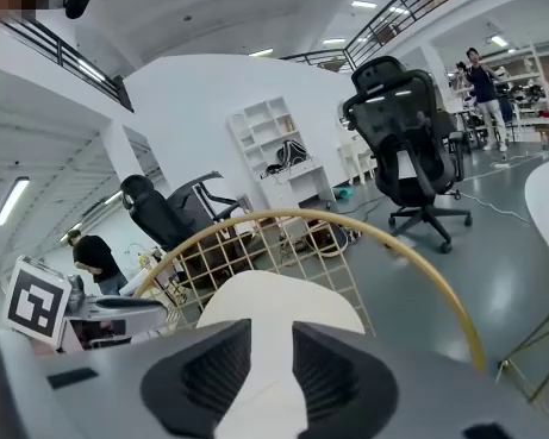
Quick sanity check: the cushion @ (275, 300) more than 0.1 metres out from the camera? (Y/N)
Y
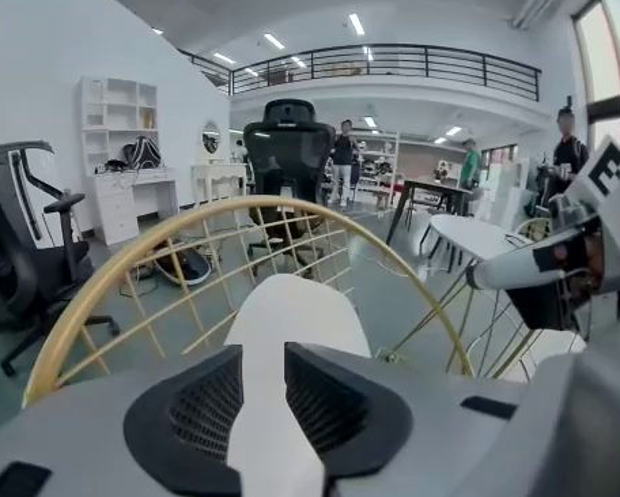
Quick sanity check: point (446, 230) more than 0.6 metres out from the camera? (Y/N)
N
